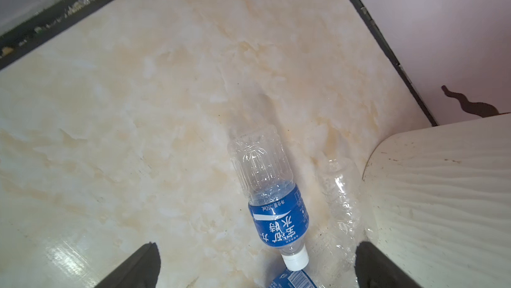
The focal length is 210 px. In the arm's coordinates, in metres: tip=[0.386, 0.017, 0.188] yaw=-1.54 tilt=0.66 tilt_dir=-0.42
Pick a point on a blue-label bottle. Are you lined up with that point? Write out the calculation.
Blue-label bottle: pixel (271, 198)
Where the gripper would land if lowered vertically: (207, 197)
Offset right in the image ≈ 0.061 m
Offset up in the image ≈ 0.004 m
Image right, in the arm's axes = (cos(yaw), sin(yaw)) = (cos(-1.54), sin(-1.54)) = (0.031, -1.000)
Image up, in the arm's axes = (-sin(yaw), cos(yaw)) = (1.000, 0.031)
Move = offset right × image right + offset up × image up = 0.061 × (0.031, -1.000) + 0.004 × (1.000, 0.031) = (0.006, -0.061) m
New position = tip + move = (0.386, 0.017) + (0.006, -0.061) = (0.392, -0.044) m
Length of the move = √(0.006² + (-0.061)²) = 0.061 m
Lined up (within 0.02 m)? 0.061 ≥ 0.02, so no
